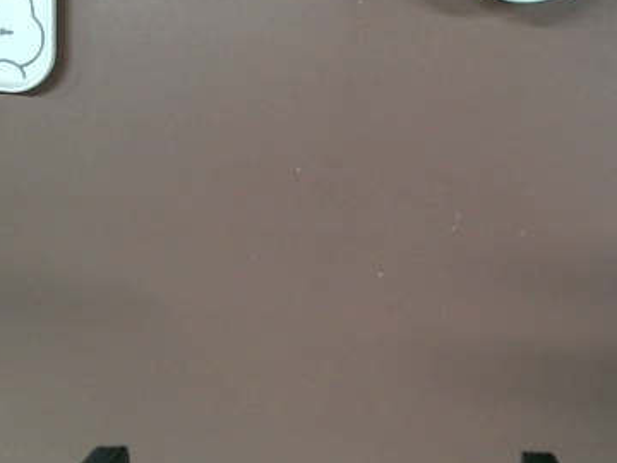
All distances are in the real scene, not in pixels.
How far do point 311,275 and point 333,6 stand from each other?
209 mm

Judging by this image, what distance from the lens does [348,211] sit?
525mm

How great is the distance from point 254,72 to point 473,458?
0.366m

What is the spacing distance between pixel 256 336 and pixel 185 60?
227 mm

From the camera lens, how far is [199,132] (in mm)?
527

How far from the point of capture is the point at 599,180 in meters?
0.494

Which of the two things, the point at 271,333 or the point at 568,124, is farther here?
the point at 271,333

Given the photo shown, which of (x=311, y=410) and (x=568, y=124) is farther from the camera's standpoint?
(x=311, y=410)

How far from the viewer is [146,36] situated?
1.696 ft

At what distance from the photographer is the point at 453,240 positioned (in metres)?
0.519

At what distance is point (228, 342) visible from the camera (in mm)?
561

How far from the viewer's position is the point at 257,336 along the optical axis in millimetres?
557

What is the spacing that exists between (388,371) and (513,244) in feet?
0.482

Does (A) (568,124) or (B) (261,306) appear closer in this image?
(A) (568,124)

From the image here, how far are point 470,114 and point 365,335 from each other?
196mm

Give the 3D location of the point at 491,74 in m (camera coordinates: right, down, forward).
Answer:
(0.138, -0.119, 0.489)

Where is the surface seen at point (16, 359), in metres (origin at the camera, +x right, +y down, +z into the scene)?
(-0.247, 0.109, 0.590)

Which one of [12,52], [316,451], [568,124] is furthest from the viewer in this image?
[316,451]

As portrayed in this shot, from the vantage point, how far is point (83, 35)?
0.523 metres

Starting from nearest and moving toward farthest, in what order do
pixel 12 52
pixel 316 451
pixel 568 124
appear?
pixel 568 124 → pixel 12 52 → pixel 316 451

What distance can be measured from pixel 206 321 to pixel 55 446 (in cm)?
18.3

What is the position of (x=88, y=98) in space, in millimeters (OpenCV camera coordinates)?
(-170, -104, 533)

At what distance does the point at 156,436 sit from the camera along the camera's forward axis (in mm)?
588
